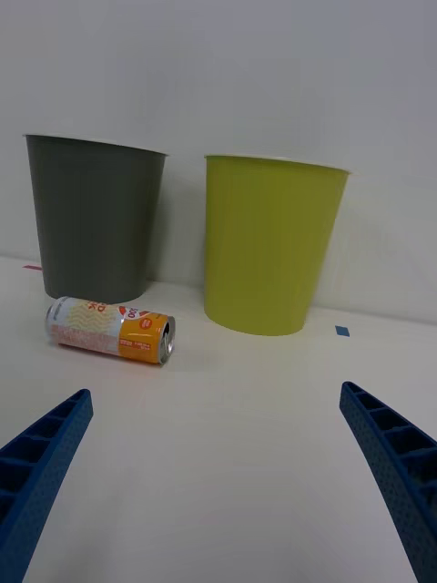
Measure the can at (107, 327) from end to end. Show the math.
True size ~ 14.2 cm
Edges: (46, 314), (173, 342)
Apparent size = sqrt((173 - 46)**2 + (342 - 314)**2) = 130 px
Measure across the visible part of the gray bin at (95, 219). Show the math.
True size ~ 16.5 cm
Edges: (36, 214), (151, 229)
Apparent size = sqrt((151 - 36)**2 + (229 - 214)**2) = 116 px
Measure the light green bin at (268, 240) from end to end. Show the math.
True size ~ 22.9 cm
Edges: (264, 334), (277, 159)
Apparent size = sqrt((277 - 264)**2 + (334 - 159)**2) = 175 px
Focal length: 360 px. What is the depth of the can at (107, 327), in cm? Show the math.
Distance = focal length * true size / apparent size = 360 * 14.2 / 130 = 39.3 cm
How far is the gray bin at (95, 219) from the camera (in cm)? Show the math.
Distance = focal length * true size / apparent size = 360 * 16.5 / 116 = 51.2 cm
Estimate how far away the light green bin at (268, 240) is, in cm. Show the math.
Distance = focal length * true size / apparent size = 360 * 22.9 / 175 = 47.1 cm
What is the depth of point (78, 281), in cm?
51.9
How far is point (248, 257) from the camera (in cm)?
46.6
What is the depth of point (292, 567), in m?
0.196
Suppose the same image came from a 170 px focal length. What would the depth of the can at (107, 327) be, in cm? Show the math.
Distance = focal length * true size / apparent size = 170 * 14.2 / 130 = 18.6 cm
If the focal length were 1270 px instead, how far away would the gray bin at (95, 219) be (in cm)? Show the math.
Distance = focal length * true size / apparent size = 1270 * 16.5 / 116 = 180.6 cm
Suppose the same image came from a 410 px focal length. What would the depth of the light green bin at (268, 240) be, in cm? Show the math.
Distance = focal length * true size / apparent size = 410 * 22.9 / 175 = 53.7 cm
